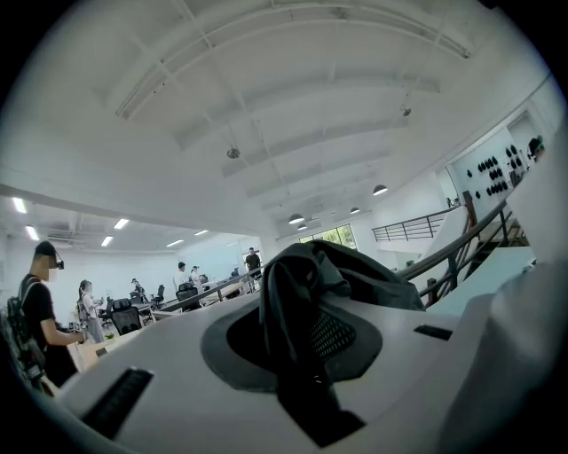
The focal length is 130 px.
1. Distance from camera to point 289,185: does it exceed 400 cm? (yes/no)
yes
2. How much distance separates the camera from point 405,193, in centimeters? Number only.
433.9
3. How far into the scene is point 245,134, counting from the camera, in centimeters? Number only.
229.9
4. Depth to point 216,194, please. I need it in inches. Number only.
115.8
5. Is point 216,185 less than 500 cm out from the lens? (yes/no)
yes
